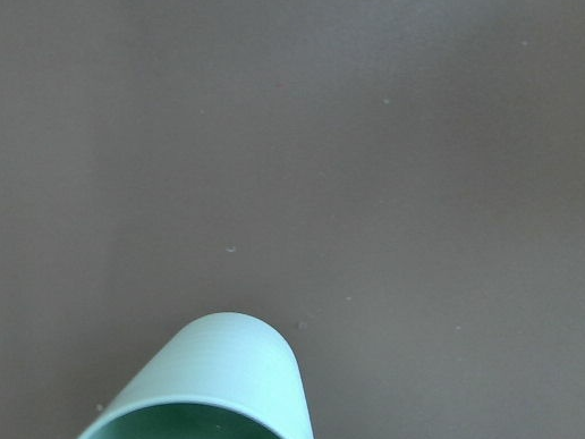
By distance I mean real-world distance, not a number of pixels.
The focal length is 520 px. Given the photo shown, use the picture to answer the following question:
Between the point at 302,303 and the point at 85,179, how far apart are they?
110 mm

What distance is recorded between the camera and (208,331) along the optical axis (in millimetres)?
205

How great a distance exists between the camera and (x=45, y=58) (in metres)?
0.225

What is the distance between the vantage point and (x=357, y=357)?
22.9cm

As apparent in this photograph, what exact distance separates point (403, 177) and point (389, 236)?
0.084ft

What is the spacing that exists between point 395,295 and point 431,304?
0.016 m

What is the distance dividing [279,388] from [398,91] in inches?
5.04

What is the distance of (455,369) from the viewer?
22.8 centimetres

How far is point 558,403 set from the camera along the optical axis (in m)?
0.227

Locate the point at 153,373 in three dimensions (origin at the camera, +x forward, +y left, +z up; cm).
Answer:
(16.9, 4.5, -5.0)

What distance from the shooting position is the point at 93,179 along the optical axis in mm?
228

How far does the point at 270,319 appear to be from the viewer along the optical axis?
230mm

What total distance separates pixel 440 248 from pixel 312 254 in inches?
2.13

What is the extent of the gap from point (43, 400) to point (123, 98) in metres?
0.143

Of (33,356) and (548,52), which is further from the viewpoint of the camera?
(33,356)

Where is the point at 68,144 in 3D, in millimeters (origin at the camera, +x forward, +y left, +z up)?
(227, 99, 33)

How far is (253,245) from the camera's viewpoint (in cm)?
22.8

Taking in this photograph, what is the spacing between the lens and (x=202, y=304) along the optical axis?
0.756ft

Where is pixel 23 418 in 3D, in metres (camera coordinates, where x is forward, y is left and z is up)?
(0.238, 0.124, -0.092)
